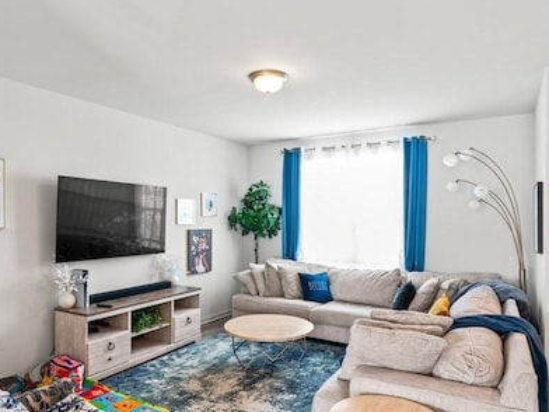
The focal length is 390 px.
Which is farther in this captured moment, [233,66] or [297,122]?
[297,122]

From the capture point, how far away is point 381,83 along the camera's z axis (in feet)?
11.6

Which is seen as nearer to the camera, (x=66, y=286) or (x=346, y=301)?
(x=66, y=286)

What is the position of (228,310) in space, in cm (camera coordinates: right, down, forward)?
(-69, 159, 584)

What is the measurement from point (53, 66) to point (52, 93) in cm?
71

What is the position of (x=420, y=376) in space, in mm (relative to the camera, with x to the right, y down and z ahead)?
(801, 938, 2129)

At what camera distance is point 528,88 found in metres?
3.71

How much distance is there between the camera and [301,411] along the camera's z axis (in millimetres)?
2935

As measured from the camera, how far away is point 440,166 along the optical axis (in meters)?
4.98

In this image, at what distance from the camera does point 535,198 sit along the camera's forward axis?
3.56 m

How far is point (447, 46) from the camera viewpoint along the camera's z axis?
2812 millimetres

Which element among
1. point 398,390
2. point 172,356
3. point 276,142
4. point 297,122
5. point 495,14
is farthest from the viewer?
point 276,142

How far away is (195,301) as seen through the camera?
4680mm

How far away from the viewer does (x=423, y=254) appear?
499 cm

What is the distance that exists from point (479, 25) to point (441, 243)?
9.83ft

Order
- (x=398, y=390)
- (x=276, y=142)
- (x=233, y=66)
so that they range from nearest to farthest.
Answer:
1. (x=398, y=390)
2. (x=233, y=66)
3. (x=276, y=142)

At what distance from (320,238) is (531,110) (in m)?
2.91

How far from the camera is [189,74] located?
10.7ft

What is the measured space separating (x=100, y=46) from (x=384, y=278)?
3.86m

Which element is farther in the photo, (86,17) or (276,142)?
(276,142)

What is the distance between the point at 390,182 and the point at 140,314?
351cm

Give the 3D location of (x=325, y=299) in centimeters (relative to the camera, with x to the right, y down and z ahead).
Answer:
(65, 121, 500)

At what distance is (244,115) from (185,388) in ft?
9.64
